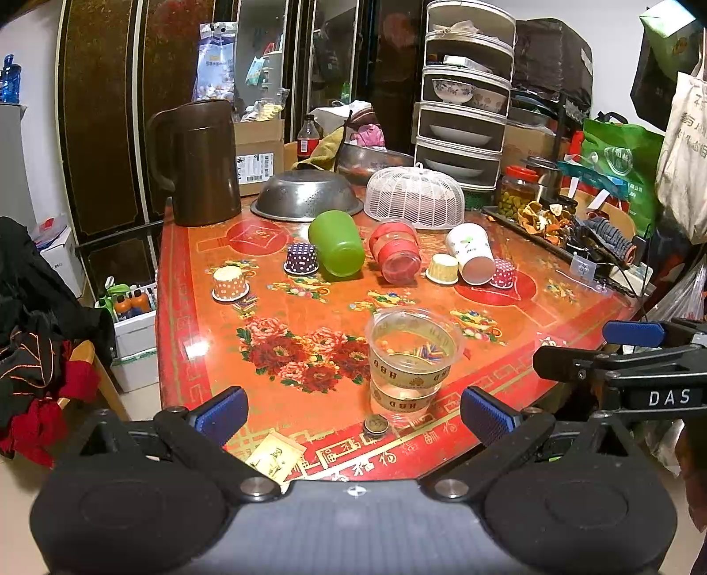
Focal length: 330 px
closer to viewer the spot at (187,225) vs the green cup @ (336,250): green cup @ (336,250)
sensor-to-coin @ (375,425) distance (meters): 0.26
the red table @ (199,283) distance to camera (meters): 0.43
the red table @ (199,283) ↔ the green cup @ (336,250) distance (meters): 0.20
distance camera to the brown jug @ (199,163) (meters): 0.55
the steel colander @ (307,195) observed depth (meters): 0.64
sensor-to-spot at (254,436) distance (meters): 0.25
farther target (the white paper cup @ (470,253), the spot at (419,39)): spot at (419,39)
